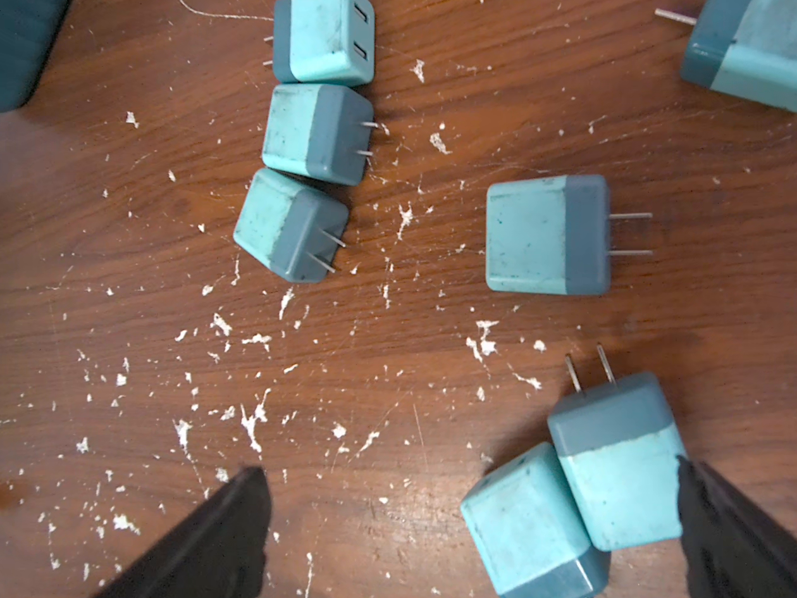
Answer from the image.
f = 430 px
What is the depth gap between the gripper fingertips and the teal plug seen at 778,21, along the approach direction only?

about 9.1 cm

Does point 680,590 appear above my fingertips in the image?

no

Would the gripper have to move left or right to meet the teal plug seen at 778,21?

right

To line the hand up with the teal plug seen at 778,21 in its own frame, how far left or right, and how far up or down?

10.3 cm right, then 8.8 cm up

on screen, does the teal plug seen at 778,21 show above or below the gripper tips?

above

